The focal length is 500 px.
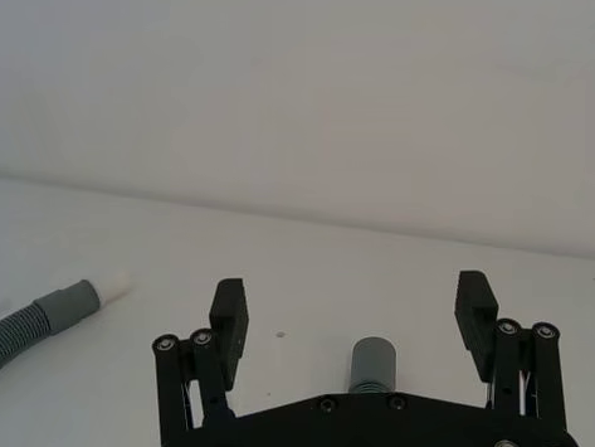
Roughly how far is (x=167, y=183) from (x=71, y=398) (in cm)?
23.6

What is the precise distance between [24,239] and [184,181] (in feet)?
0.472

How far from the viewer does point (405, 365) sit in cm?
31.5

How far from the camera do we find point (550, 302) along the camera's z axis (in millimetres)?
361

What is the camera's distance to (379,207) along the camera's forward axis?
1.425 ft

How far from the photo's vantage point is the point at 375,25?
0.353 meters

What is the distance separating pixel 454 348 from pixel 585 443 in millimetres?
93

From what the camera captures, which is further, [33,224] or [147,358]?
[33,224]

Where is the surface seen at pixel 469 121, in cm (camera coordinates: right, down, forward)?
(13.2, -7.8, 37.1)

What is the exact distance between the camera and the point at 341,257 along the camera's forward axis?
41.0cm

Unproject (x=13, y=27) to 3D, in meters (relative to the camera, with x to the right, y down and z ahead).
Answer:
(-0.243, -0.169, 0.441)

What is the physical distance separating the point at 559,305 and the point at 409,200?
5.68 inches

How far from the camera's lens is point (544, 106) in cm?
34.9

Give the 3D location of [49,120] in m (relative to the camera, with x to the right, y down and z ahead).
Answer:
(-0.235, -0.098, 0.486)

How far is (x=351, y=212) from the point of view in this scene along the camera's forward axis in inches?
17.59

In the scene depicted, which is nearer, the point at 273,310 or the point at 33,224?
the point at 273,310

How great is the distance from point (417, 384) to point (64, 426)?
0.206 metres

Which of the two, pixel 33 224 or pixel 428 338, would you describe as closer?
pixel 428 338

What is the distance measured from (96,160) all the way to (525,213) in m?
0.402

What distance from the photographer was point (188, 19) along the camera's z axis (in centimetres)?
39.4

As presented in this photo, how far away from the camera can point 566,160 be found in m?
0.366
